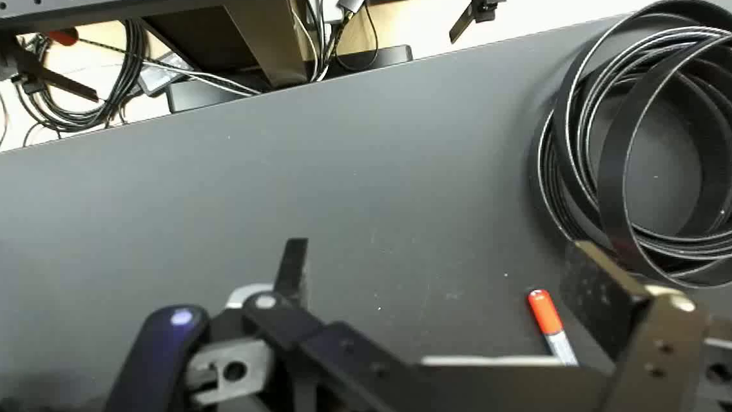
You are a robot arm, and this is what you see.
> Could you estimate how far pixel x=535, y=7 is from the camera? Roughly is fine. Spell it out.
One hundred thirty-one centimetres
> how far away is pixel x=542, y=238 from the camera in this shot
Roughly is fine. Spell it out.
Forty-four centimetres
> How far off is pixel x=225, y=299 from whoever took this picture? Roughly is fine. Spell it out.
Forty-two centimetres
